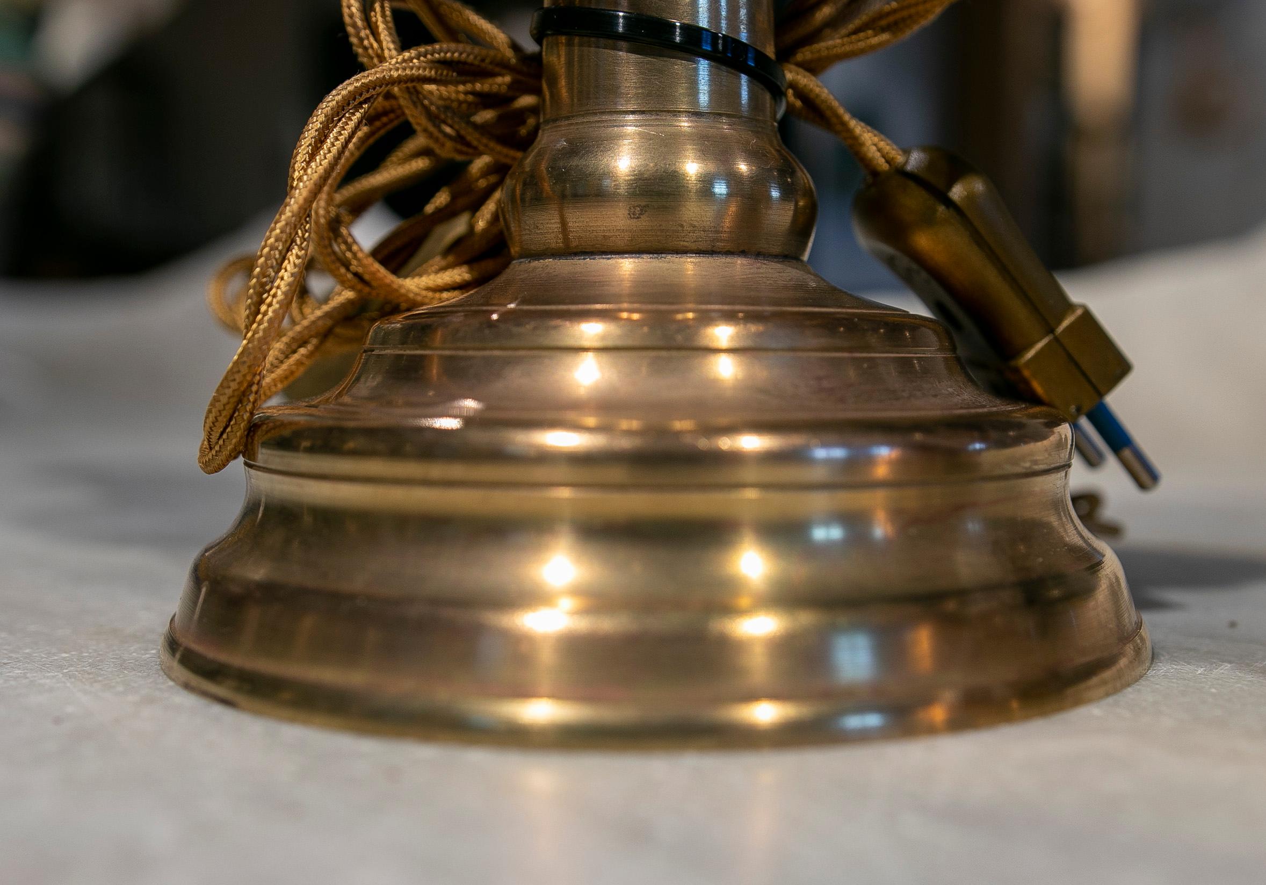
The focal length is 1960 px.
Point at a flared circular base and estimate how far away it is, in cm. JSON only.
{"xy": [641, 717], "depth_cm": 28.6}
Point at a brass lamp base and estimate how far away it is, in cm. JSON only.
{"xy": [657, 528], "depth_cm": 29.7}
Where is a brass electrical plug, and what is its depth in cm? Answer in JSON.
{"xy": [995, 295], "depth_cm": 36.6}
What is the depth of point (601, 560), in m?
0.298
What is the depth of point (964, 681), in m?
0.299
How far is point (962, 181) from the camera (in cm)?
36.6
